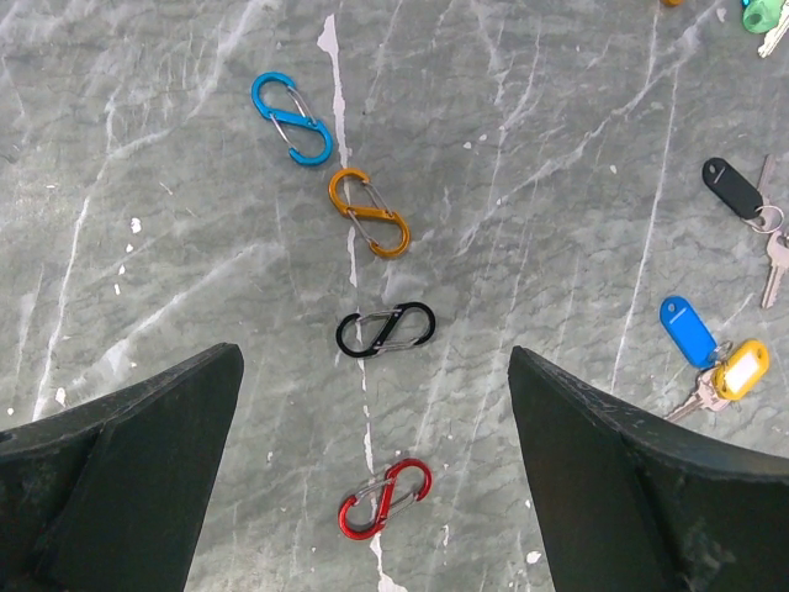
Q1. If you stood in front of the camera looking at it, would the yellow tag at (737,375) be on your left?
A1. Yes

Q2. If you traced a finger across the picture starting from its right side, would it hit the blue S-shaped clip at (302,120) after the black-tagged key at (721,178)?
A2. Yes

Q3. Suppose the black-tagged key at (721,178) got nudged directly toward the blue S-shaped clip. Would it move to the left or right in the image?
A3. Left

Q4. If this image were a map with north pointing down, which of the blue tag at (697,344) or the black-tagged key at (721,178) would lie further north?
A4. The blue tag

